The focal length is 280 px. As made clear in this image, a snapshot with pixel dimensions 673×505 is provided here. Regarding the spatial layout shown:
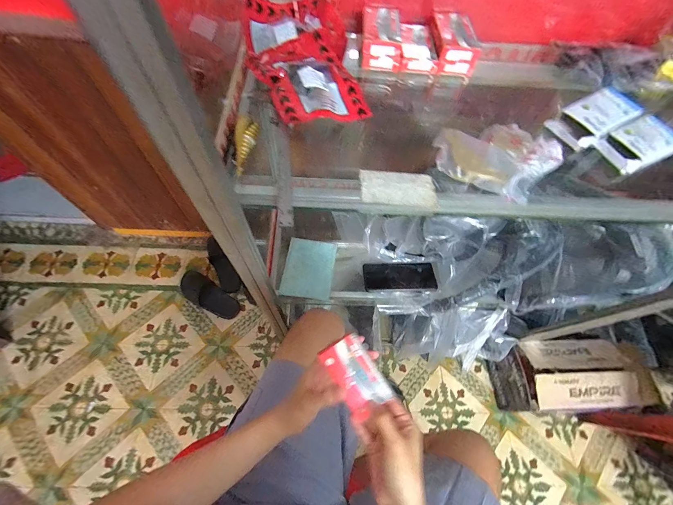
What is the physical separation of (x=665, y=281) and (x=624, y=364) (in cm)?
36.2

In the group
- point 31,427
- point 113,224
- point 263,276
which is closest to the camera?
point 263,276

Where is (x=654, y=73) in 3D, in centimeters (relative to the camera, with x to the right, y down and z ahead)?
(51.4, -28.9, 45.9)

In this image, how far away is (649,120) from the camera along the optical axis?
388 millimetres

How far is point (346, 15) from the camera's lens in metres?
0.506

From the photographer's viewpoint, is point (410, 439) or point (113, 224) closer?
point (410, 439)

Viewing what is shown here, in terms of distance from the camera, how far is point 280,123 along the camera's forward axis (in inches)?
14.66

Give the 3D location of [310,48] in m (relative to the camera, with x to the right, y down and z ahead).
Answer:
(-0.038, -0.299, 0.415)

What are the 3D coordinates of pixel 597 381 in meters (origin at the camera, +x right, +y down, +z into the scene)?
(0.745, 0.370, 0.813)

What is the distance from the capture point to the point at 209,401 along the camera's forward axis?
923 mm

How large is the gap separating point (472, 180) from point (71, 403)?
1270 millimetres

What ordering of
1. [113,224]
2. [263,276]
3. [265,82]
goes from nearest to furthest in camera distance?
[265,82]
[263,276]
[113,224]

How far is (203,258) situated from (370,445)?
98.5 centimetres

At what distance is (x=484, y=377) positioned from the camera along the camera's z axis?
99.9cm

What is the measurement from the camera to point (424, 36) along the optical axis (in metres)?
0.460

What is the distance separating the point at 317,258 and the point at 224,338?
1.852 ft

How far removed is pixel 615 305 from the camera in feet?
1.973

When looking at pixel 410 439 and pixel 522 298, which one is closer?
pixel 410 439

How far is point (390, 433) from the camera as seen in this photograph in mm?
338

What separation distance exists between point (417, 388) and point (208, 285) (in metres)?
0.834

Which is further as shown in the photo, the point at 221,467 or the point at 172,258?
the point at 172,258

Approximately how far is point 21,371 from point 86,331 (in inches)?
8.22

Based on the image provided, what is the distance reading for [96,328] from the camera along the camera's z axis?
99.3 cm
